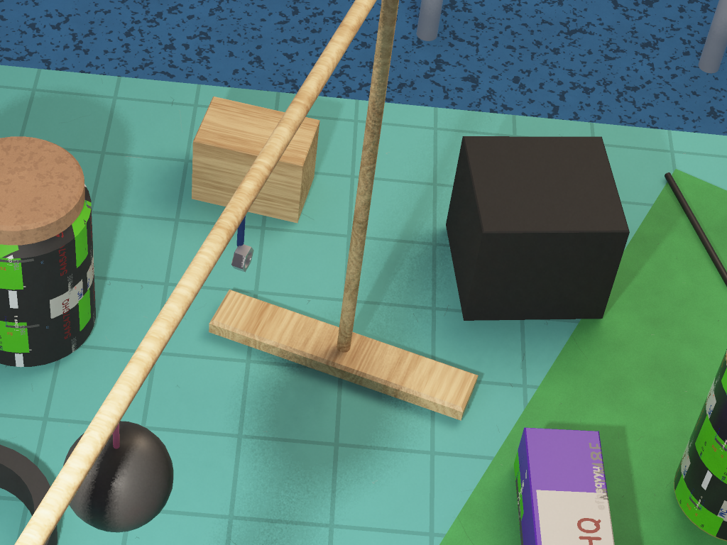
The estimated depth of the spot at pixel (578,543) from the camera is 0.834 metres.
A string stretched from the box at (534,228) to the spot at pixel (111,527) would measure 0.426 metres.
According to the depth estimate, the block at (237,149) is 0.990 metres from the camera.
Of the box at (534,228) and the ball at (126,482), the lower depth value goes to the ball.
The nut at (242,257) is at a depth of 0.628 metres.
